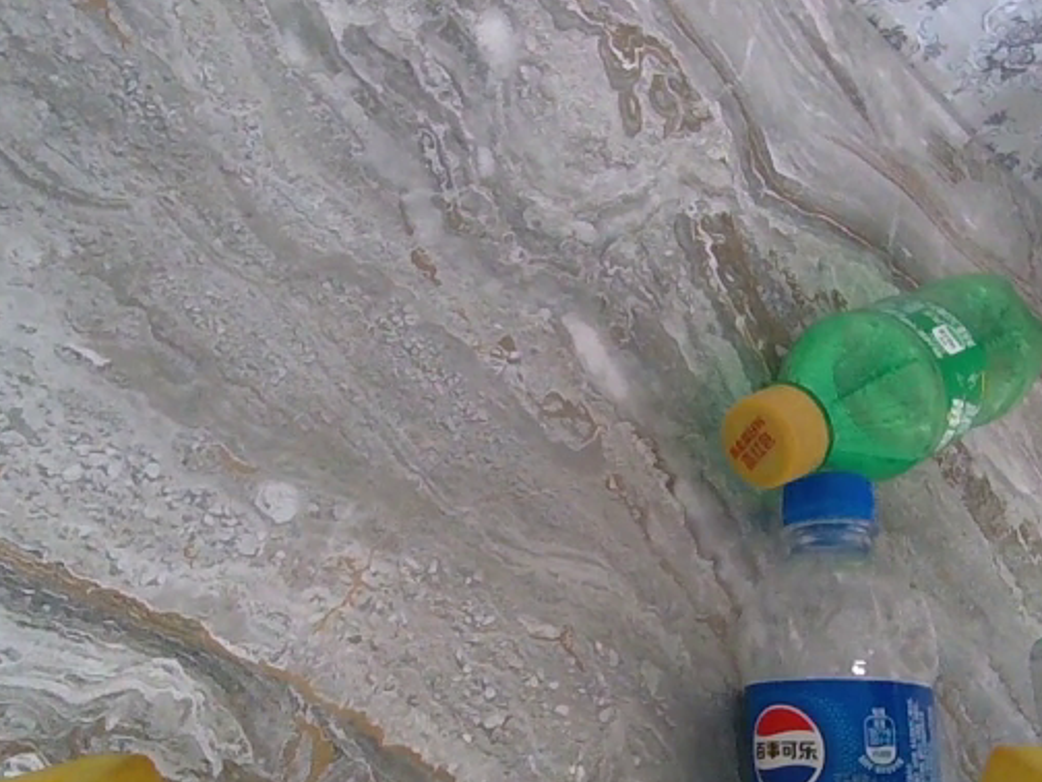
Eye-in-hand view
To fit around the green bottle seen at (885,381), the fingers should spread 0.056 m.
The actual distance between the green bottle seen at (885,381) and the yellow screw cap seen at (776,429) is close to 0.046 m.
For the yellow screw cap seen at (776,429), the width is 0.032 m.
